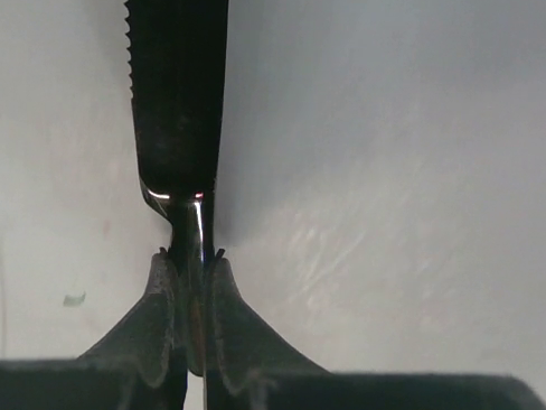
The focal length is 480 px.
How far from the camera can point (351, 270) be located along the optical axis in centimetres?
16.1

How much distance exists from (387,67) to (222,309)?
2.49 inches

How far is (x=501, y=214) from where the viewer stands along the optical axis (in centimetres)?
13.9

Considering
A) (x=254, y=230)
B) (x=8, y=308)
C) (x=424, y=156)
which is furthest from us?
(x=8, y=308)

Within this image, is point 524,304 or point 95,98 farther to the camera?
point 524,304

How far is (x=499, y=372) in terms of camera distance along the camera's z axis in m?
0.199

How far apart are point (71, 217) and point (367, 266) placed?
9.7 centimetres

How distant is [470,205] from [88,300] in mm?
140

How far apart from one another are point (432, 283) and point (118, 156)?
106mm

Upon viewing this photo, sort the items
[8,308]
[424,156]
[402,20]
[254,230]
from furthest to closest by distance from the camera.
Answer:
[8,308]
[254,230]
[424,156]
[402,20]

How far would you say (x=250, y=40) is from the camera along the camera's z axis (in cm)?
10.6

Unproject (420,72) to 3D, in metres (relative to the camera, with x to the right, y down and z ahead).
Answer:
(0.031, -0.029, 0.110)

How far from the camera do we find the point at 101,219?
15.0 centimetres

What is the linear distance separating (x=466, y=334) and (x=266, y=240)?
83 mm

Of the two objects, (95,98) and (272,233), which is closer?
(95,98)

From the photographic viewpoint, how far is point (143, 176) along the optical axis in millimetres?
119

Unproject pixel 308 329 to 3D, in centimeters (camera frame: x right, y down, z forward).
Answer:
(1.3, 4.8, 18.8)

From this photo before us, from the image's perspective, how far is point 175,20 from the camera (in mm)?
93

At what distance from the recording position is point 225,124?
12.2 centimetres

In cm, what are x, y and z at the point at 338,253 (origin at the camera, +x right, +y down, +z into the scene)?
(2.0, 1.5, 15.5)

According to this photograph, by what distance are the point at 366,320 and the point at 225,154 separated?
8.8 cm

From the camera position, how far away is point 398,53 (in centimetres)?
10.7

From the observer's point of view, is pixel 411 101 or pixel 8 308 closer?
pixel 411 101
